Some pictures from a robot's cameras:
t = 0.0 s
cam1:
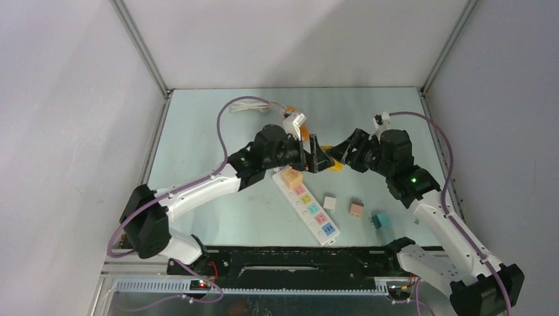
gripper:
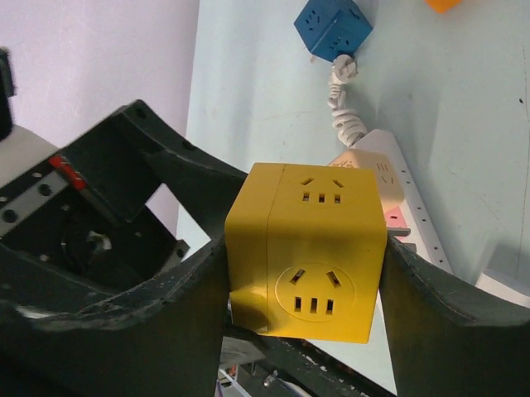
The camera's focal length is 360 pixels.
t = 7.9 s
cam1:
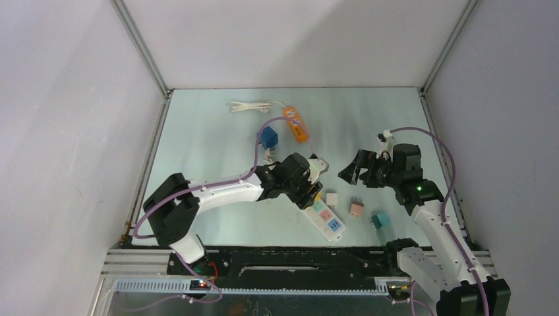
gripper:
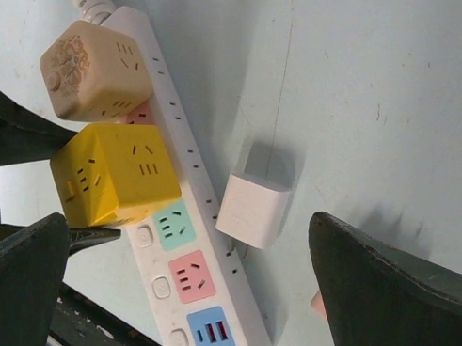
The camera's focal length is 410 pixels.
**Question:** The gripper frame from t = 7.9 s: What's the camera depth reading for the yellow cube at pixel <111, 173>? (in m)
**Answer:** 0.253 m

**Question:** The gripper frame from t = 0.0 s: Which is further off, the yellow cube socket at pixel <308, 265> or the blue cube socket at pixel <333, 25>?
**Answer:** the blue cube socket

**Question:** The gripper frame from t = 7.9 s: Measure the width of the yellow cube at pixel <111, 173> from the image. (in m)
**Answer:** 0.079 m

